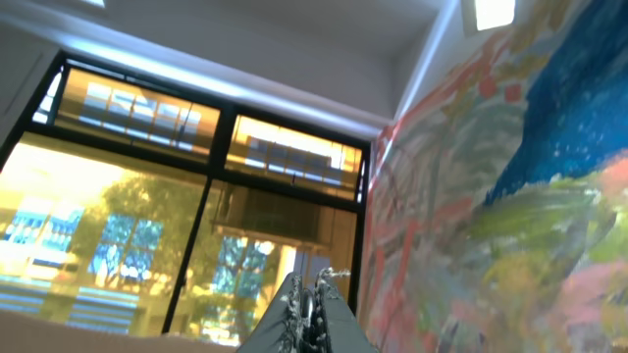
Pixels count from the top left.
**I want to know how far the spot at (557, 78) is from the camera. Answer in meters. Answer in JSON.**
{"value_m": 1.124}

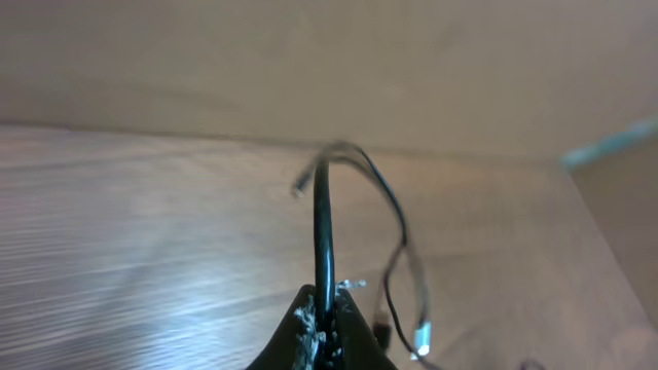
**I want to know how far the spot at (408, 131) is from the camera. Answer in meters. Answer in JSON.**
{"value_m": 0.446}

